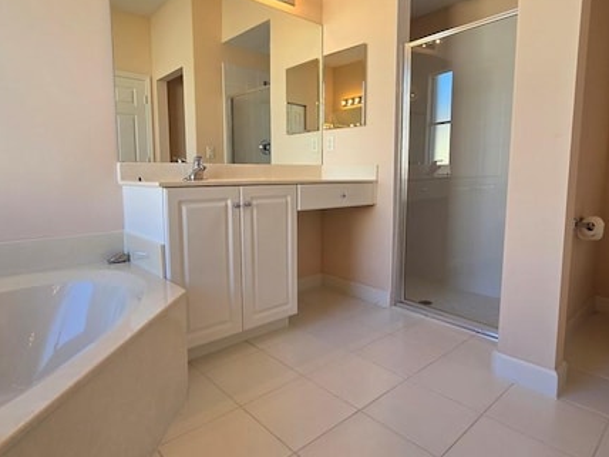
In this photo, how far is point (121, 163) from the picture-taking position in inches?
72.8

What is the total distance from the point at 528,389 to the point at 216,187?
158cm

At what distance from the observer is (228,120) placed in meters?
2.24

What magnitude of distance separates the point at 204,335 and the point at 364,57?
193 centimetres

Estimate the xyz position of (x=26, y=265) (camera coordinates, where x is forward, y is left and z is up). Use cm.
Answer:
(164, 123, -16)

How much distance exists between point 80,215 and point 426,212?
204cm

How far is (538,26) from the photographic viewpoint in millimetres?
1384

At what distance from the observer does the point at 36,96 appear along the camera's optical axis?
62.3 inches

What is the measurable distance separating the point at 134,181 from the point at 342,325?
4.52ft

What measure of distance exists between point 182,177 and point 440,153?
1656 millimetres

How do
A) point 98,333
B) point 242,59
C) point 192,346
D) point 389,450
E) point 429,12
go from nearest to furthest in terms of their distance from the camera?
point 389,450, point 98,333, point 192,346, point 242,59, point 429,12

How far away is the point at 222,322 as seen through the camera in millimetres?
1814

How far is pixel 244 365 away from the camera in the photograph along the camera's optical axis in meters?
1.75

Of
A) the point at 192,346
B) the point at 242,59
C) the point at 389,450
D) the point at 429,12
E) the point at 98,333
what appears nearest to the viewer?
the point at 389,450

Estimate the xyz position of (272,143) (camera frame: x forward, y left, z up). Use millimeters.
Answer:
(2491, 219, 583)

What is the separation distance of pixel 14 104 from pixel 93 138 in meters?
0.31

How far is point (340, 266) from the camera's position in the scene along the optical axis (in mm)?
2770

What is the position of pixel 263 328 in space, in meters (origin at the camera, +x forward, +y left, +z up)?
(2.06, 0.23, -0.55)

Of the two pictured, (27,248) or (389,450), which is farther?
(27,248)

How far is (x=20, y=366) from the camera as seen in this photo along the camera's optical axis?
4.59 feet

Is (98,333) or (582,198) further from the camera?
(582,198)

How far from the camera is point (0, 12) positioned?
1472 millimetres

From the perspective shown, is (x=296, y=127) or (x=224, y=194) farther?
(x=296, y=127)
